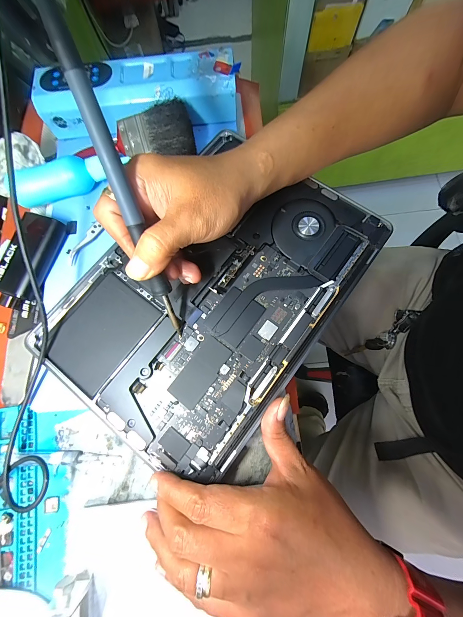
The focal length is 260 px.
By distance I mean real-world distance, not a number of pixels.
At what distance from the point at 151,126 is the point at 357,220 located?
0.228m

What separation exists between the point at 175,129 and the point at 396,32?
0.668ft

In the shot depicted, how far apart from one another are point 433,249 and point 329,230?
34.5 cm

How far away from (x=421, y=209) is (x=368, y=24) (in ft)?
2.639

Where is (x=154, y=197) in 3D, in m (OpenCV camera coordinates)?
(-0.053, -0.076, 0.174)

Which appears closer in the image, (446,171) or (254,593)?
(254,593)

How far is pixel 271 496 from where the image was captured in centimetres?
17.1

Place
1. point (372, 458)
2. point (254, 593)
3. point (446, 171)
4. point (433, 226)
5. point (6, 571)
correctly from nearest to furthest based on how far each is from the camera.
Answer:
point (254, 593) < point (6, 571) < point (372, 458) < point (433, 226) < point (446, 171)

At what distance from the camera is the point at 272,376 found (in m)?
0.214

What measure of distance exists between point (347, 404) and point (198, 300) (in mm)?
469

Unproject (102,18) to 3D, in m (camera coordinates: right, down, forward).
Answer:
(-0.589, -1.328, 1.169)

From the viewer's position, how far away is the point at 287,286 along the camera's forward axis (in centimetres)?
23.5

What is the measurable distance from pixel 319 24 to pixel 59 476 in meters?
0.928

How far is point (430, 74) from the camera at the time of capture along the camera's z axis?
0.724 feet

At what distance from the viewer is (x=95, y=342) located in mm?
229

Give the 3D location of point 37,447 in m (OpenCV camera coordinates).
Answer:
(-0.171, 0.123, 0.225)

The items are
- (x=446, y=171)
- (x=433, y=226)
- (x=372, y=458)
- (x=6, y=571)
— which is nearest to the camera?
(x=6, y=571)

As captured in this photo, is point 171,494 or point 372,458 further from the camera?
point 372,458

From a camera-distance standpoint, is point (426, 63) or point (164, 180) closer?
point (164, 180)

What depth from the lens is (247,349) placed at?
22.1cm

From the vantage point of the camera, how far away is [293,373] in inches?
8.59

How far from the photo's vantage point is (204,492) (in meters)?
0.174

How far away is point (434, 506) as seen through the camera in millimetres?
365
